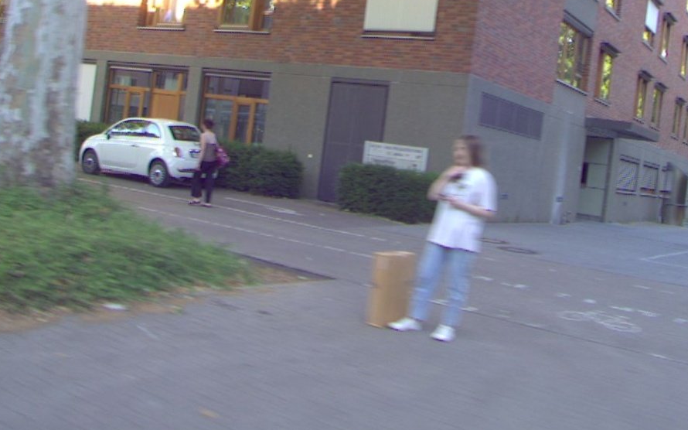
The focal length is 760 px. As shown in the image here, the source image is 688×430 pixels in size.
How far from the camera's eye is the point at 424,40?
17.8 m

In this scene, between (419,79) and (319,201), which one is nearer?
(419,79)

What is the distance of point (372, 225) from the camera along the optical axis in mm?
14957

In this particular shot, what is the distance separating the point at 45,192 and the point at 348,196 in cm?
966

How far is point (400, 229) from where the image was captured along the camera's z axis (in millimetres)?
14796

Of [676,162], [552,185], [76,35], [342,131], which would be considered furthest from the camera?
[676,162]

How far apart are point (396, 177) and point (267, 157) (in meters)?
3.73

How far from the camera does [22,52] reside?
7.39m

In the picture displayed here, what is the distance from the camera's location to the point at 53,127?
297 inches

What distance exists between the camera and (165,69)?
897 inches

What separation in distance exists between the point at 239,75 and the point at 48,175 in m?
13.9

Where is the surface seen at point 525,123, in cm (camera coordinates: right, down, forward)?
(495, -239, 2048)

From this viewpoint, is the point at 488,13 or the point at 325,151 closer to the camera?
the point at 488,13

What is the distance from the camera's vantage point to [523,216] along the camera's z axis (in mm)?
21268

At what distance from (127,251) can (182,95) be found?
16.7m

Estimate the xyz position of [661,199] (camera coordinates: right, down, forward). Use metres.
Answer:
(15.56, -0.71, 36.82)

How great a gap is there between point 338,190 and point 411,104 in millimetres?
2855

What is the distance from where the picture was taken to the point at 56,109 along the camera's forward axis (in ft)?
24.8

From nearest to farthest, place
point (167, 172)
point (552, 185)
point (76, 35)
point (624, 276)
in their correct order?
1. point (76, 35)
2. point (624, 276)
3. point (167, 172)
4. point (552, 185)

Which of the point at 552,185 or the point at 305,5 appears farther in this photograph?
the point at 552,185

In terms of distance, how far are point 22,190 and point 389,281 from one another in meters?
3.62

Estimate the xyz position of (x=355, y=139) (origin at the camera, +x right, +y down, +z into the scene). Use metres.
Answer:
(0.31, -1.80, 18.85)

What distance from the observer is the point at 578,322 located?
788cm
